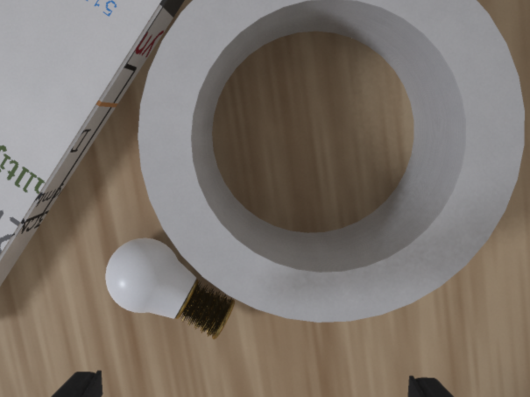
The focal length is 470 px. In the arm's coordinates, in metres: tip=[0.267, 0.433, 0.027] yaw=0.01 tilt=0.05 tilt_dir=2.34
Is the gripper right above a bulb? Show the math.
Bulb: at (164, 287)
Going straight down, the gripper lands at: (261, 270)
Gap right in the image ≈ -0.034 m
Gap up in the image ≈ 0.000 m
Image right, in the arm's axes = (cos(yaw), sin(yaw)) = (cos(0.01), sin(0.01)) = (1.000, 0.010)
Image up, in the arm's axes = (-sin(yaw), cos(yaw)) = (-0.010, 1.000)
Move = gap right × image right + gap up × image up = -0.034 × (1.000, 0.010) + 0.000 × (-0.010, 1.000) = (-0.034, 0.000) m
Target = tip + move = (0.267, 0.433) + (-0.034, 0.000) = (0.233, 0.433) m
Length of the move = √((-0.034)² + 0.000²) = 0.034 m
Lined up (within 0.02 m)? 0.034 ≥ 0.02, so no
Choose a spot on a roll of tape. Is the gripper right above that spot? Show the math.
Roll of tape: at (435, 182)
Going straight down, the gripper lands at: (261, 270)
Gap right in the image ≈ 0.053 m
Gap up in the image ≈ 0.040 m
Image right, in the arm's axes = (cos(yaw), sin(yaw)) = (cos(0.01), sin(0.01)) = (1.000, 0.010)
Image up, in the arm's axes = (-sin(yaw), cos(yaw)) = (-0.010, 1.000)
Move = gap right × image right + gap up × image up = 0.053 × (1.000, 0.010) + 0.040 × (-0.010, 1.000) = (0.053, 0.041) m
Target = tip + move = (0.267, 0.433) + (0.053, 0.041) = (0.320, 0.474) m
Length of the move = √(0.053² + 0.041²) = 0.067 m
Lined up (within 0.02 m)? 0.067 ≥ 0.02, so no
